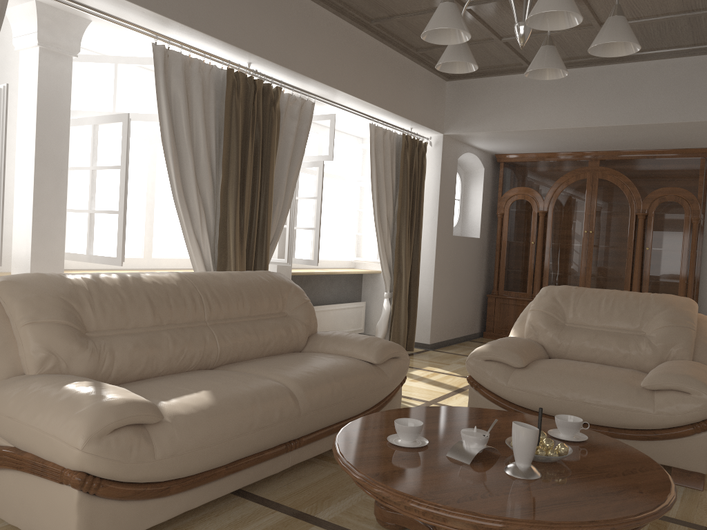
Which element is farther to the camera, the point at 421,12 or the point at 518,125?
the point at 518,125

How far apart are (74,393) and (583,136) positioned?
5.54 metres

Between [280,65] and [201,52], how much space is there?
645 millimetres

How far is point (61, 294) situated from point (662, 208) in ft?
20.3

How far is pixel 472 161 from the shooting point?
24.3 ft

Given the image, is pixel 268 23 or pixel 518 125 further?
pixel 518 125

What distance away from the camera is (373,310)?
6.95 m

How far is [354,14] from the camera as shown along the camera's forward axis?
4787 mm

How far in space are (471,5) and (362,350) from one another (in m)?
2.73

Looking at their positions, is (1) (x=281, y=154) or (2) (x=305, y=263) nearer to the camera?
(1) (x=281, y=154)

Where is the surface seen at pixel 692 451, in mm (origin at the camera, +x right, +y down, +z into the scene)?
(1665, 916, 3004)

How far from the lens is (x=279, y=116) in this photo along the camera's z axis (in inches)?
175

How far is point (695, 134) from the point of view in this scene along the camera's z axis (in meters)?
5.72

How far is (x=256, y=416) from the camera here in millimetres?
2470

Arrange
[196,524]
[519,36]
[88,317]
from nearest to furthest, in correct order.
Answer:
[519,36]
[196,524]
[88,317]

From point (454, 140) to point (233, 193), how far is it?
3.41 meters

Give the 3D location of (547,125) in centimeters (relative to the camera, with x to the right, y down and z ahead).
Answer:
(186, -134, 588)

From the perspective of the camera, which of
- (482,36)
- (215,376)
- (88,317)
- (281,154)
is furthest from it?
(482,36)

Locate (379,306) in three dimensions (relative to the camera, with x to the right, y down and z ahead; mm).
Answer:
(292, 464, 6908)

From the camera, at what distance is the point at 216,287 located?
10.5 ft

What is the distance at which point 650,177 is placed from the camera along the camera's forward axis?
6.69 metres

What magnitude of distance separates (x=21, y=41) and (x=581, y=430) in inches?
139

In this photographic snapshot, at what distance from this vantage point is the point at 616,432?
3177 millimetres
